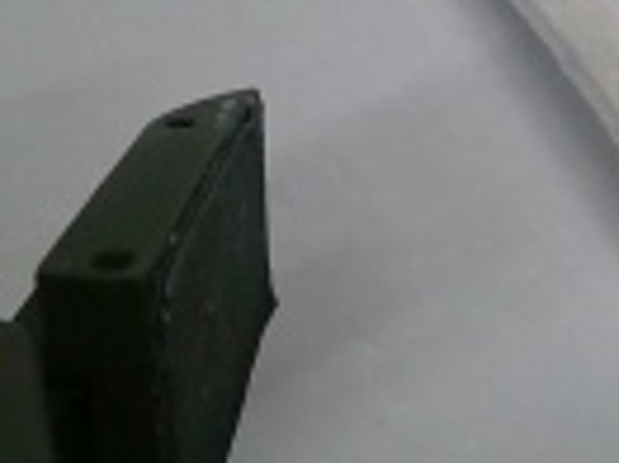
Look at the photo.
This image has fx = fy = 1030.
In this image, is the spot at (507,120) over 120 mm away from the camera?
yes
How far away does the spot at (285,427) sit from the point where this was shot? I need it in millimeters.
141
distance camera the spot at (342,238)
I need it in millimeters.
150
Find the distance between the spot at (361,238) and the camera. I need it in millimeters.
150
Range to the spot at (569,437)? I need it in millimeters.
147
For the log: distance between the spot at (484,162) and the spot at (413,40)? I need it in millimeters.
23
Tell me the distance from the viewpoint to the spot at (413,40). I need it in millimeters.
161
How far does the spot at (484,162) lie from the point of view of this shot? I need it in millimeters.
157
